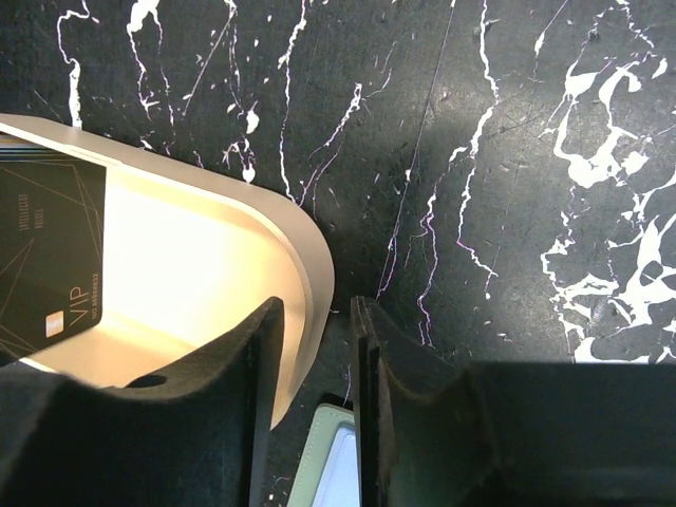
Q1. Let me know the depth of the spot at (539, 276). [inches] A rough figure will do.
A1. 6 inches.

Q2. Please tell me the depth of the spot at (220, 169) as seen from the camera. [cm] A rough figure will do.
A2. 18 centimeters.

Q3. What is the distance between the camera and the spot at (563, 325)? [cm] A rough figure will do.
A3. 16 centimeters.

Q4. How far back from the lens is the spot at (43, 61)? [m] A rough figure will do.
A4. 0.19 meters.

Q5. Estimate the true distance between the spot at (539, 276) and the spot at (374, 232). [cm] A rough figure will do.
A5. 7 centimeters.

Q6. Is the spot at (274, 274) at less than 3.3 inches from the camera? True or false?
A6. False.

